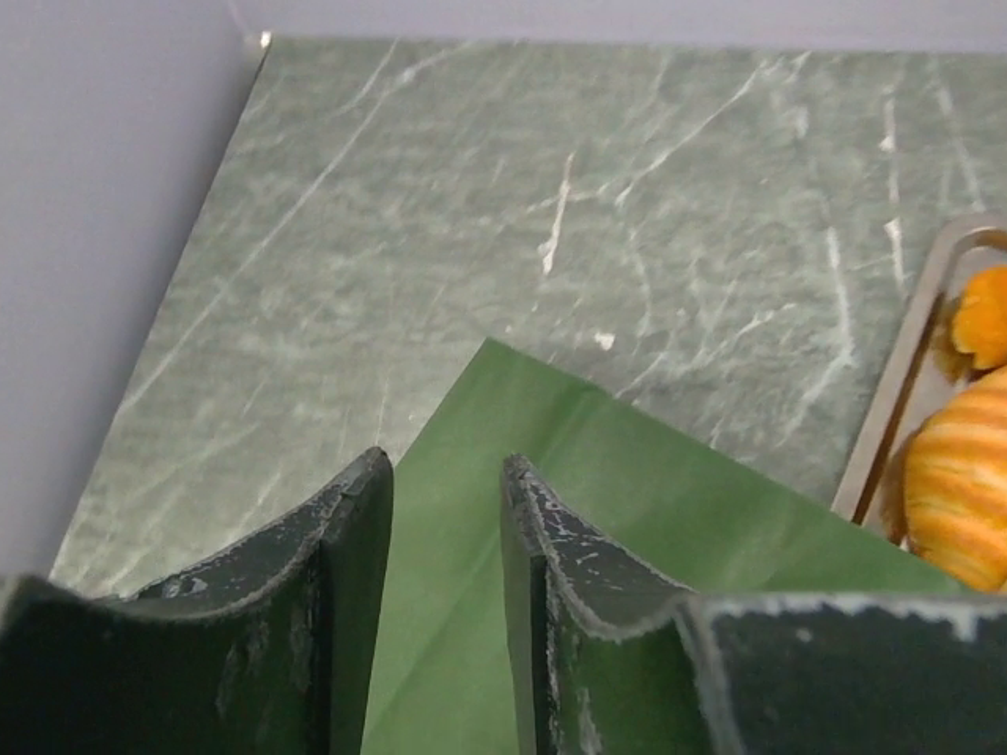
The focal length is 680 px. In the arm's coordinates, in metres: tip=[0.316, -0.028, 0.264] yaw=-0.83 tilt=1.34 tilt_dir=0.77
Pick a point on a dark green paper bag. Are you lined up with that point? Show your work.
Dark green paper bag: at (726, 530)
Going straight down, the gripper lands at: (512, 611)
Error right in the picture ≈ 0.092 m
Error up in the picture ≈ 0.015 m
Picture right, in the arm's axes = (cos(yaw), sin(yaw)) = (cos(-0.83), sin(-0.83)) = (0.675, -0.738)
Picture up, in the arm's axes = (-sin(yaw), cos(yaw)) = (0.738, 0.675)
Move = error right × picture right + error up × picture up = 0.092 × (0.675, -0.738) + 0.015 × (0.738, 0.675) = (0.073, -0.058) m
New position = tip + move = (0.316, -0.028) + (0.073, -0.058) = (0.389, -0.086) m
Length of the move = √(0.073² + (-0.058)²) = 0.093 m
Lined up (within 0.02 m)? 0.093 ≥ 0.02, so no
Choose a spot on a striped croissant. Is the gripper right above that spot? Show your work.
Striped croissant: at (985, 463)
Going straight down, the gripper lands at: (512, 611)
Error right in the picture ≈ 0.239 m
Error up in the picture ≈ 0.062 m
Picture right, in the arm's axes = (cos(yaw), sin(yaw)) = (cos(-0.83), sin(-0.83)) = (0.675, -0.738)
Picture up, in the arm's axes = (-sin(yaw), cos(yaw)) = (0.738, 0.675)
Move = error right × picture right + error up × picture up = 0.239 × (0.675, -0.738) + 0.062 × (0.738, 0.675) = (0.207, -0.135) m
New position = tip + move = (0.316, -0.028) + (0.207, -0.135) = (0.523, -0.163) m
Length of the move = √(0.207² + (-0.135)²) = 0.247 m
Lined up (within 0.02 m)? 0.247 ≥ 0.02, so no
